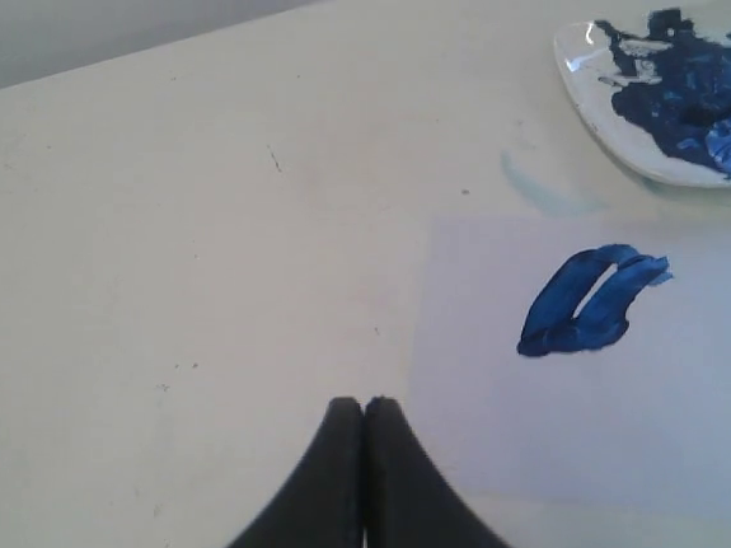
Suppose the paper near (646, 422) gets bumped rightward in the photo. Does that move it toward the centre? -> no
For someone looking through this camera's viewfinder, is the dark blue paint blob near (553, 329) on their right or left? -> right
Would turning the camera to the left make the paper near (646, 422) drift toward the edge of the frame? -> yes
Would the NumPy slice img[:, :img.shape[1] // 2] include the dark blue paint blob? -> no
